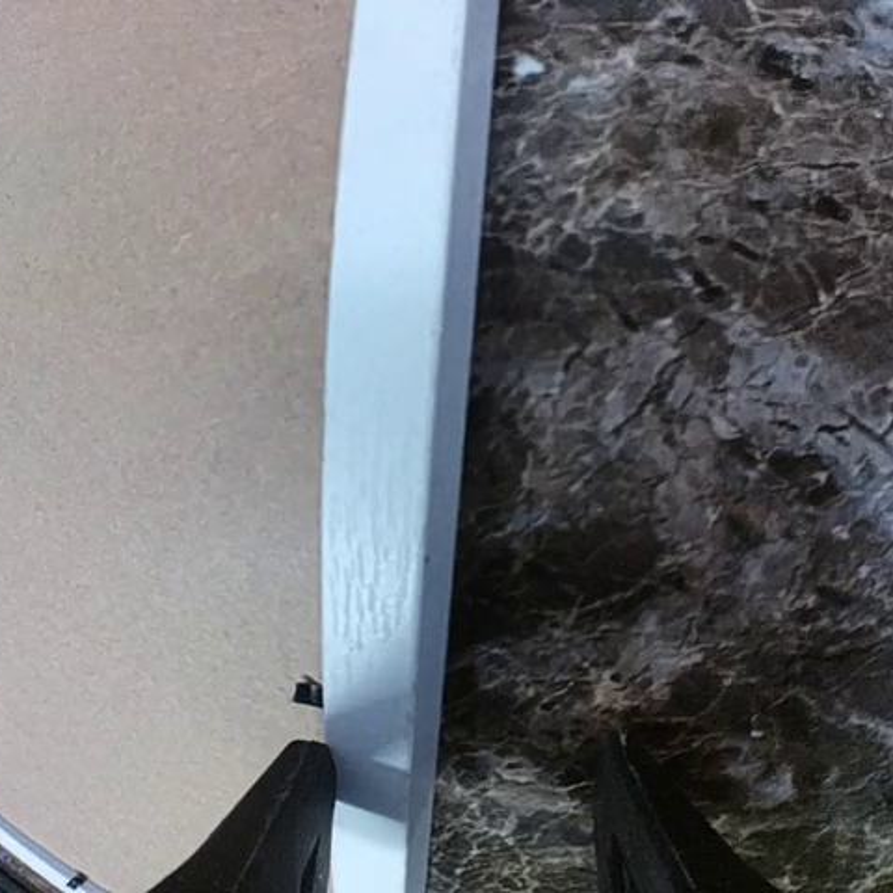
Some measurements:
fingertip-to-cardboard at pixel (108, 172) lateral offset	Left by 6.7 cm.
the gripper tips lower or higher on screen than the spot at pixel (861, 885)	Higher.
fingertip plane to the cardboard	5.0 cm.
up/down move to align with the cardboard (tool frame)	Up by 9.1 cm.
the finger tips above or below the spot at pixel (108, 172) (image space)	Below.
